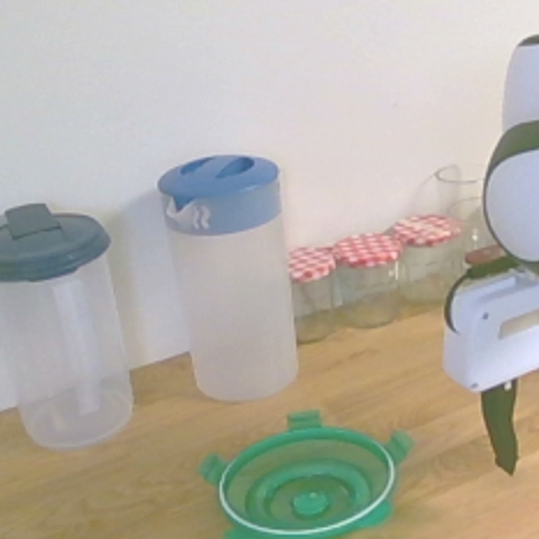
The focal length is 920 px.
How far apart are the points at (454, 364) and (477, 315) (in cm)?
4.6
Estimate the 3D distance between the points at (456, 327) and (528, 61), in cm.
19.9
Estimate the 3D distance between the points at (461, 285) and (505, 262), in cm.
3.9
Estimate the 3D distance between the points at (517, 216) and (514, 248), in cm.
2.3
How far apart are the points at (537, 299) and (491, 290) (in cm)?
4.0
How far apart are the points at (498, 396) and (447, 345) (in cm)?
6.5
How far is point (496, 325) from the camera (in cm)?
68.5
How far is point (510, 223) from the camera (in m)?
0.552
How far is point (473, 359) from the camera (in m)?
0.684
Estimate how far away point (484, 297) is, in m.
0.676
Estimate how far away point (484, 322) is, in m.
0.677
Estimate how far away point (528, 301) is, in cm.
69.3
